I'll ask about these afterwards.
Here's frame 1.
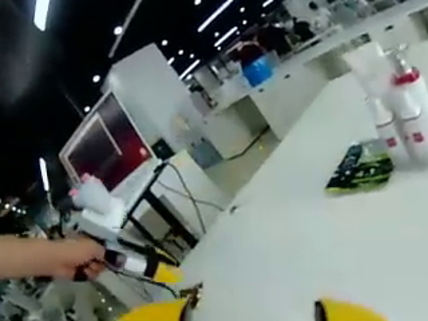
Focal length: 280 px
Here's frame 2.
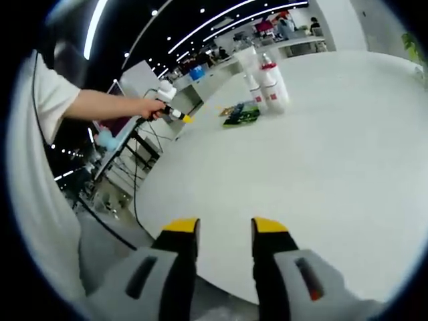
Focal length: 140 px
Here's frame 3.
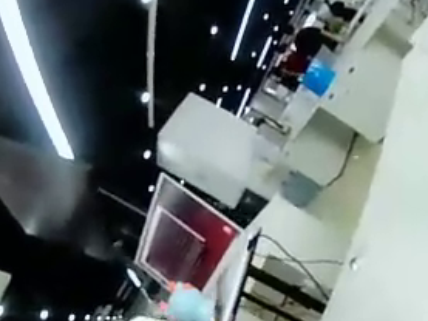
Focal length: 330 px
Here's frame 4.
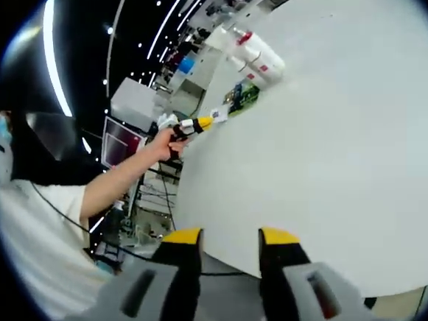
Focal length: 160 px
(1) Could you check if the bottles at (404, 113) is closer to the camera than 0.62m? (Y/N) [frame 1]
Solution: Y
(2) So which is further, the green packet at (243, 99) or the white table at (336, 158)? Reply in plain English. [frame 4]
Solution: The green packet sits farther back.
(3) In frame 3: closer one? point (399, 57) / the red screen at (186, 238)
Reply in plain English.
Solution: I'd say the red screen at (186, 238).
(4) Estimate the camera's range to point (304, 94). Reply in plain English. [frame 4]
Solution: Roughly 0.23m from the viewpoint.
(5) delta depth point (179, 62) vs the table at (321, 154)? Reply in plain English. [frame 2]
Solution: by 4.00m
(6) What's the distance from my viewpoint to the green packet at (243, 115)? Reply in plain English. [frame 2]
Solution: About 0.42m from the camera.
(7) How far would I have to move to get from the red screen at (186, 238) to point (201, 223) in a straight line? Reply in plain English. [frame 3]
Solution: My estimate is 0.07m.
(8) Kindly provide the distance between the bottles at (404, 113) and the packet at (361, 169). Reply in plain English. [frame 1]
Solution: roughly 0.14m
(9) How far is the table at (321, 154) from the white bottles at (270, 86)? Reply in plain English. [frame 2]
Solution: Best guess: 0.20m.
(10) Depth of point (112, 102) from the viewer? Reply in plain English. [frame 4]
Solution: Roughly 3.68m from the viewpoint.
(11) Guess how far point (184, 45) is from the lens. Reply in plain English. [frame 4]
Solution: 3.52m from the camera.
